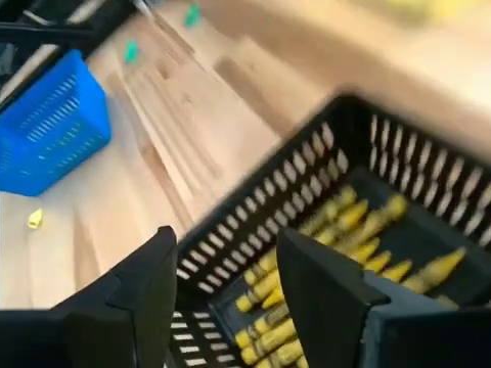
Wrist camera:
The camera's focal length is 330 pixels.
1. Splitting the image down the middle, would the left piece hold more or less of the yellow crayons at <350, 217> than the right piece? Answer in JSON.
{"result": "less"}
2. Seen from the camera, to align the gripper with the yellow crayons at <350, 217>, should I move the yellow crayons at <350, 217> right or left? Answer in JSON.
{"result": "left"}
